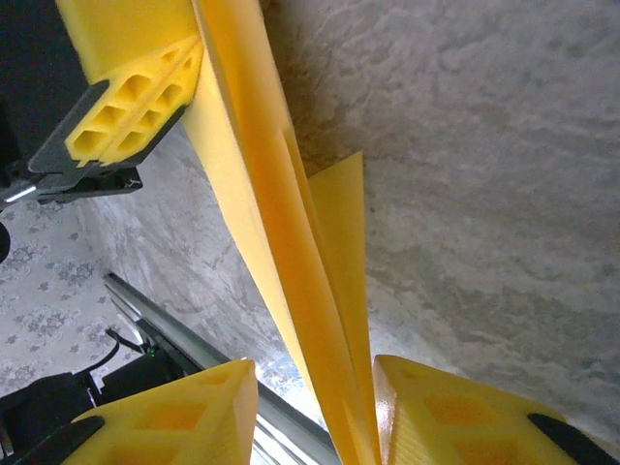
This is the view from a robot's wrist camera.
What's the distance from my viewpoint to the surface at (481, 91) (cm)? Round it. 7 centimetres
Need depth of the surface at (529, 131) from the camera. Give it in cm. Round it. 7 centimetres
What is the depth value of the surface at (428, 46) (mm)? 73 millimetres
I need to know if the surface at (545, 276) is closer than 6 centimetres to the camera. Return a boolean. false
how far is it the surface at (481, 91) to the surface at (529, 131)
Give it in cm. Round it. 1 centimetre
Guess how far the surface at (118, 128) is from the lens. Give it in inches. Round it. 5 inches
